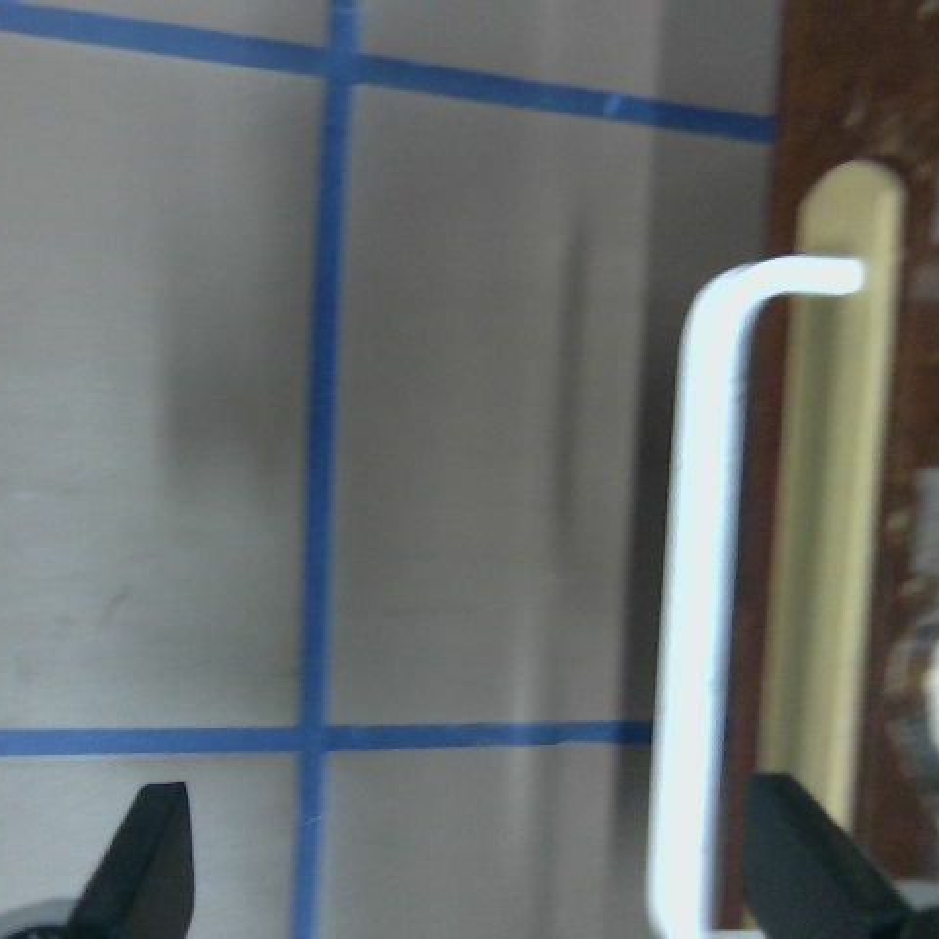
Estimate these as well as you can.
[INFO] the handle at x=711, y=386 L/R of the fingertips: Right
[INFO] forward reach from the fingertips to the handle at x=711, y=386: 0.052 metres
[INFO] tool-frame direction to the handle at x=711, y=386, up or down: Up
